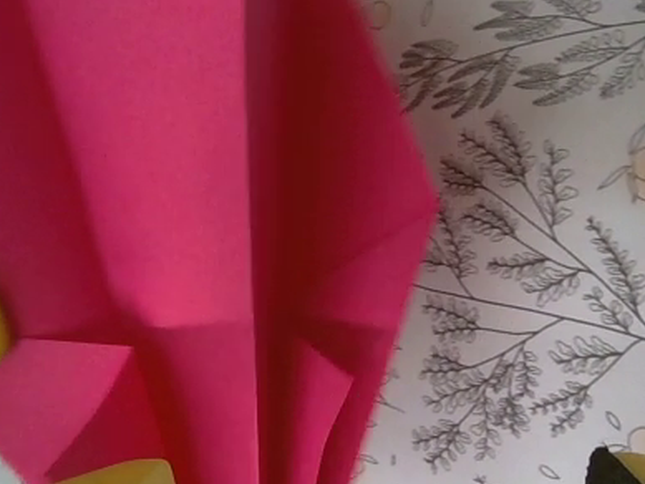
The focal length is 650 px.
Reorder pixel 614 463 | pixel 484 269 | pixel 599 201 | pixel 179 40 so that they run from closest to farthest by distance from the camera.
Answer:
pixel 614 463
pixel 179 40
pixel 599 201
pixel 484 269

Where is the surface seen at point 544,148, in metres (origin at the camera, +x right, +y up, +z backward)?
(0.060, 0.025, -0.171)

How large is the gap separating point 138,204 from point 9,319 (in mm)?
38

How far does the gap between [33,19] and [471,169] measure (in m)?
0.118

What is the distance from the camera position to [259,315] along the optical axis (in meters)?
0.141

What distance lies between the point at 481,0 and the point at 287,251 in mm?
97

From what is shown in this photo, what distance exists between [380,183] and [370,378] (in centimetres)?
4.3

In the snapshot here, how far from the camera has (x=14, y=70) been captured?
0.501 ft

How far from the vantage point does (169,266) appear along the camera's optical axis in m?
0.147

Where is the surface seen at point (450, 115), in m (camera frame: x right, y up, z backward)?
(0.038, 0.038, -0.190)

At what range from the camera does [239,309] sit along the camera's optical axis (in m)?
0.141

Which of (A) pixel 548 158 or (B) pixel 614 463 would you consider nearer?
(B) pixel 614 463

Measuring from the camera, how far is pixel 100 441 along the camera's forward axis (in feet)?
0.493

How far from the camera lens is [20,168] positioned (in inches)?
5.98

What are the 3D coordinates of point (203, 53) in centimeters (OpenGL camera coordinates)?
(-2.5, 3.9, -13.8)

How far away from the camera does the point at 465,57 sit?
0.187m

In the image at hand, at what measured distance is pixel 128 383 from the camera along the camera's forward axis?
0.151m

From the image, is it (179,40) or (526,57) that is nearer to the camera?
(179,40)

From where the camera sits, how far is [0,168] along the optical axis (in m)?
0.150

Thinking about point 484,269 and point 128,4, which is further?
point 484,269

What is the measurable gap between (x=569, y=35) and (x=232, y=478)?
13.9 centimetres

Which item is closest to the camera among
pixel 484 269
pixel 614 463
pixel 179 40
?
pixel 614 463

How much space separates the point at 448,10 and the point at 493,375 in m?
0.108
